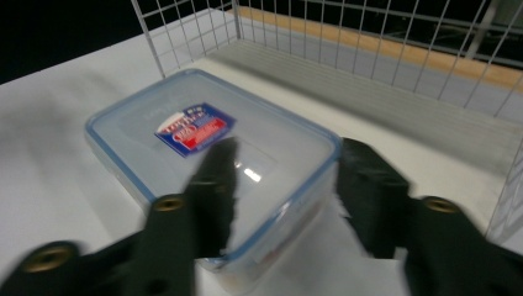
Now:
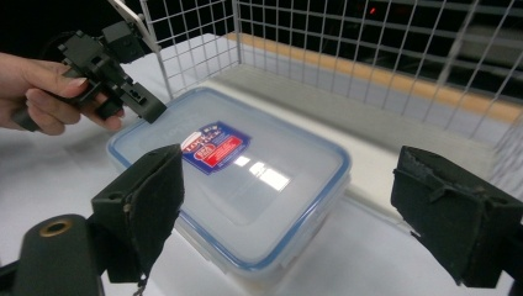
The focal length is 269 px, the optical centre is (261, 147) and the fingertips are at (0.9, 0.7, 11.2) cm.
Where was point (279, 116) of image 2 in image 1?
[271, 98]
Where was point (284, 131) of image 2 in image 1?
[272, 111]
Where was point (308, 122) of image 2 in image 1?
[308, 102]
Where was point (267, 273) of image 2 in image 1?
[238, 268]
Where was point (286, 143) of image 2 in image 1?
[274, 125]
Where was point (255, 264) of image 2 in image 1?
[224, 257]
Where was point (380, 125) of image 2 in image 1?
[387, 103]
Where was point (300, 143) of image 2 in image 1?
[289, 125]
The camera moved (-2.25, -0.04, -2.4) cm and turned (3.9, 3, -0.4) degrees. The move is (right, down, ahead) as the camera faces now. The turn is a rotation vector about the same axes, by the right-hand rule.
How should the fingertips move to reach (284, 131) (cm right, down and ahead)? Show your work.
Same point in image 1: (272, 111)
Lens distortion: small
With the camera's turn undone = (272, 111) rotated by (-3.9, -3, 0.4) degrees = (258, 130)
Disparity in x = 258 - 284 = -26 px
Pixels from centre = 258 - 261 = -3 px
Depth = (focal length * move right - pixels from centre * move ahead) / disparity = (269 * (-2.25) - (-3) * (-2.4)) / (-26) = (-605.25 - 7.2) / (-26) = -612.45 / (-26) = 23.6 cm
Right of the camera = (x - centre x) * depth / focal length = (284 - 261) * 23.6 / 269 = 2.0 cm
Down from the camera = (y - centre y) * depth / focal length = (131 - 147) * 23.6 / 269 = -1.4 cm
From the fingertips = (right, down, depth) - fingertips = (2.0, -1.4, 23.6) - (0.9, 0.7, 11.2) = (1.1, -2.1, 12.4) cm
Between the fingers? no
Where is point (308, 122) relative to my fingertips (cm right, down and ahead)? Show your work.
Same point in image 1: (308, 102)
Lens distortion: small
With the camera's turn undone = (308, 102) rotated by (-3.9, -3, 0.4) degrees = (293, 121)
Disparity in x = 293 - 308 = -15 px
Pixels from centre = 293 - 261 = 32 px
Depth = (focal length * move right - pixels from centre * move ahead) / disparity = (269 * (-2.25) - 32 * (-2.4)) / (-15) = (-605.25 - (-76.8)) / (-15) = -528.45 / (-15) = 35.2 cm
Right of the camera: about 6.3 cm
Down from the camera: about -3.3 cm
From the fingertips = (right, down, depth) - fingertips = (6.3, -3.3, 35.2) - (0.9, 0.7, 11.2) = (5.4, -4.0, 24.0) cm
Between the fingers? no
